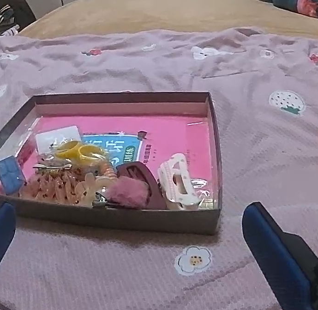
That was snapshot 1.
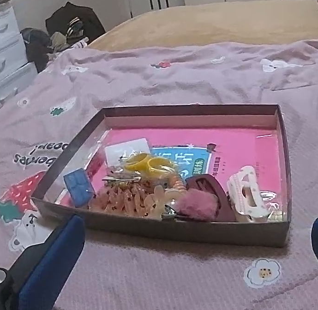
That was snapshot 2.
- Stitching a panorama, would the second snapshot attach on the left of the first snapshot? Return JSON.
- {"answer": "yes"}
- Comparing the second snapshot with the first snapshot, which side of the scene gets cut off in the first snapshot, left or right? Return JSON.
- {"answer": "left"}
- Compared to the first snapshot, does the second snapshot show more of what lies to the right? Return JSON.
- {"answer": "no"}
